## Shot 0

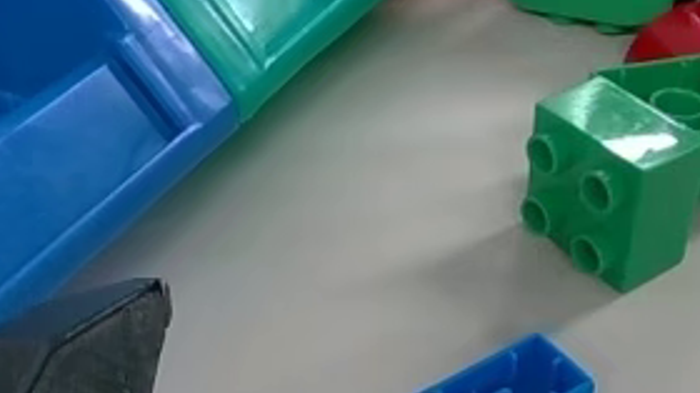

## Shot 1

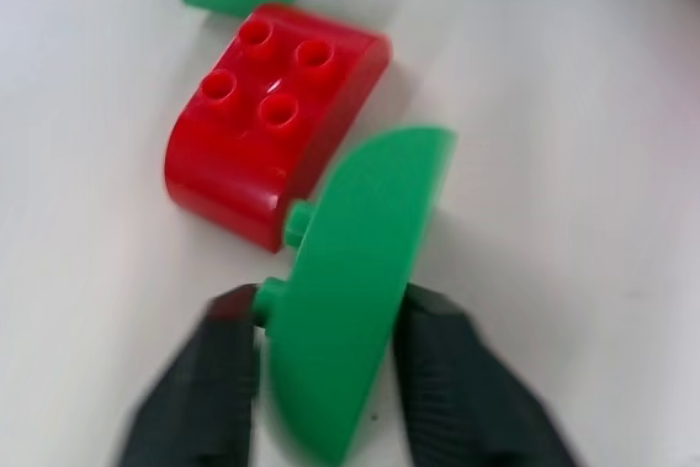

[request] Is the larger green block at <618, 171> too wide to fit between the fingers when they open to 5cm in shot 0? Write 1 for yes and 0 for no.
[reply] 0
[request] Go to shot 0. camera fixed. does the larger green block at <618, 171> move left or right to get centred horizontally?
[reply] left
